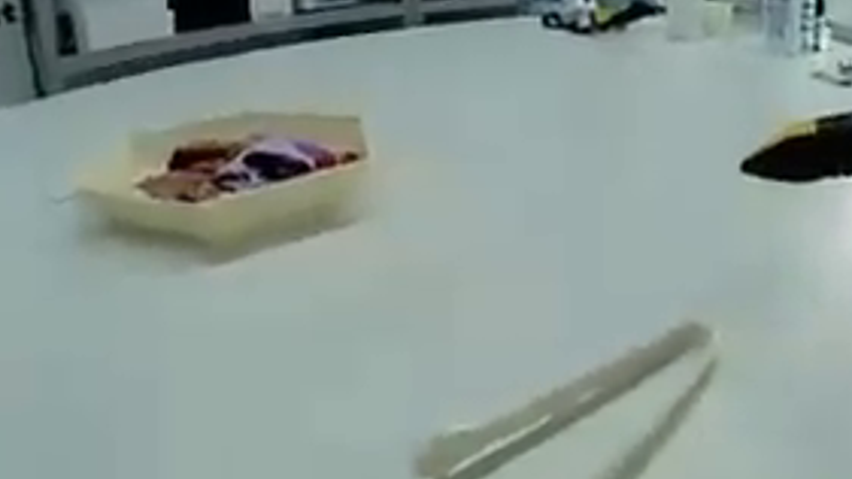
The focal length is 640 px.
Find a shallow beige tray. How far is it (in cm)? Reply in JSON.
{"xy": [316, 201], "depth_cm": 38.3}
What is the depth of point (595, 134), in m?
0.55
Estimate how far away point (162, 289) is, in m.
0.33
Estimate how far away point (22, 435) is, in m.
0.23
